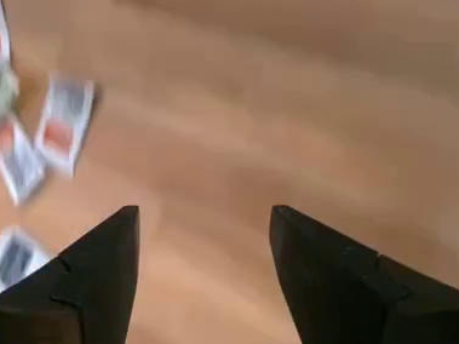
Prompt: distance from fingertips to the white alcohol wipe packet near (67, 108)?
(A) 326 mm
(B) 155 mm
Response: (B) 155 mm

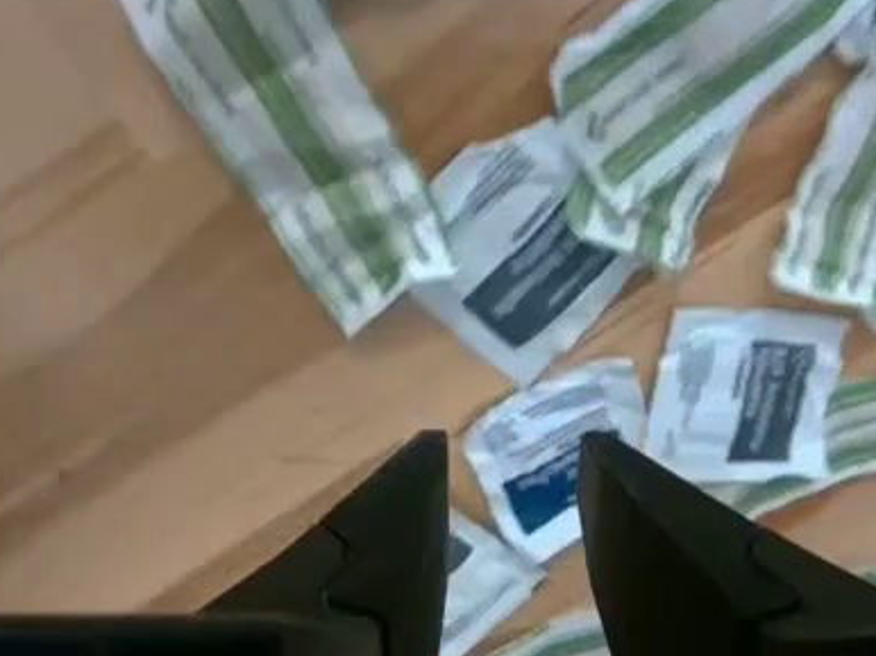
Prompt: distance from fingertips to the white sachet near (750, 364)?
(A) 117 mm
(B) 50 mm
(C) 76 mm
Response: (A) 117 mm

